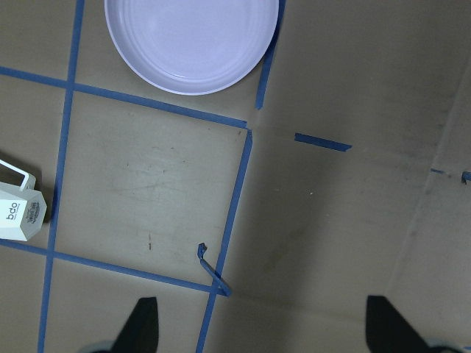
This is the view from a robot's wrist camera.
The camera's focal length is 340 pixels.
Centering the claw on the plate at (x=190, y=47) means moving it 70 millimeters left and 189 millimeters up.
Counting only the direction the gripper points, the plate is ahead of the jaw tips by 277 millimeters.
